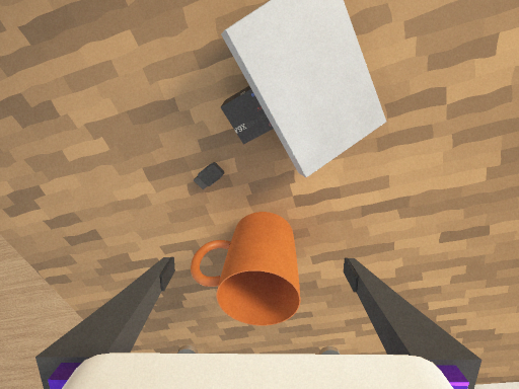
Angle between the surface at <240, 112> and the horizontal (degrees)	0
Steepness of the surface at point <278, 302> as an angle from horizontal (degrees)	89
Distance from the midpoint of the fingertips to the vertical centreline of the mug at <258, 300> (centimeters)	14.1
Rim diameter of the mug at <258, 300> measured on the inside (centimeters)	8.1
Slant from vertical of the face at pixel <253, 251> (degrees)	2
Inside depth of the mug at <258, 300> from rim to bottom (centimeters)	9.3
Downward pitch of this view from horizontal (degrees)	58
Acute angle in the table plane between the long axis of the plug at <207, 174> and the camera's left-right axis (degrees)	40
